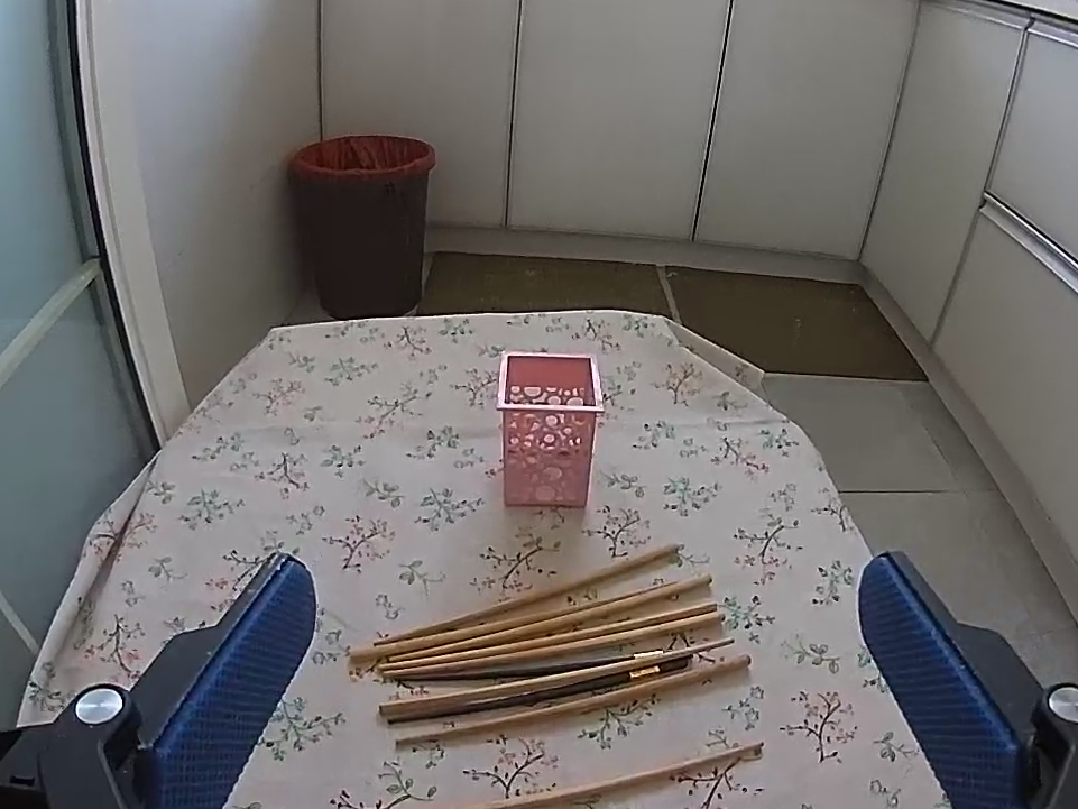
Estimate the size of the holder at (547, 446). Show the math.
Physical size ≈ 12.5 cm
Opposite edges: (549, 352), (549, 507)
Size in pixels = 507 - 352 = 155 px
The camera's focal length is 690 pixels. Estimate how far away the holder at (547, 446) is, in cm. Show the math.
Distance = focal length * physical size / size in pixels = 690 * 12.5 / 155 = 55.6 cm
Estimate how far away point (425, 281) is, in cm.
138.7
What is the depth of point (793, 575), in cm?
51.3
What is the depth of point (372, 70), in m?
1.23
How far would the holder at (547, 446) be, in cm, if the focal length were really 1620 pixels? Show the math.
Distance = focal length * physical size / size in pixels = 1620 * 12.5 / 155 = 130.6 cm
